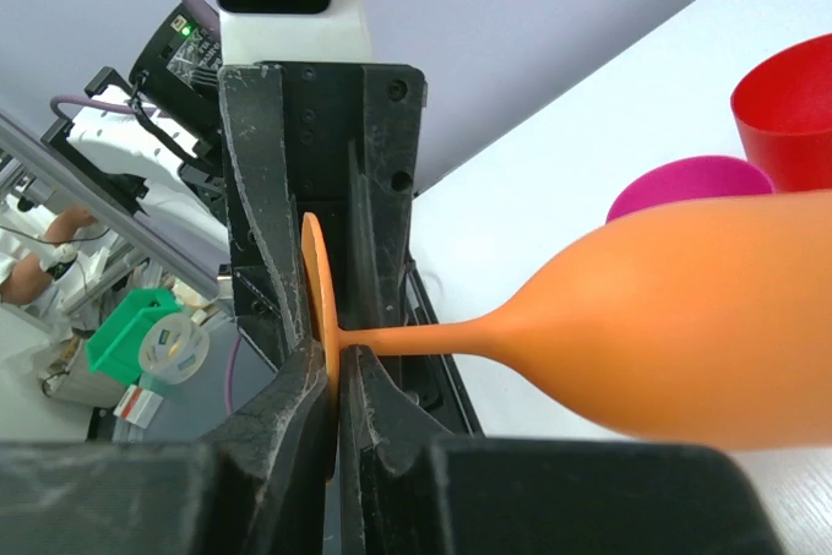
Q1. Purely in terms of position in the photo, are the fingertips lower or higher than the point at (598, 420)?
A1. higher

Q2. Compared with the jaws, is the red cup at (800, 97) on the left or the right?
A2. right

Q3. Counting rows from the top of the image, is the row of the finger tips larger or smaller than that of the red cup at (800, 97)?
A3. larger

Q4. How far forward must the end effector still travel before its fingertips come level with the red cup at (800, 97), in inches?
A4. 8.5

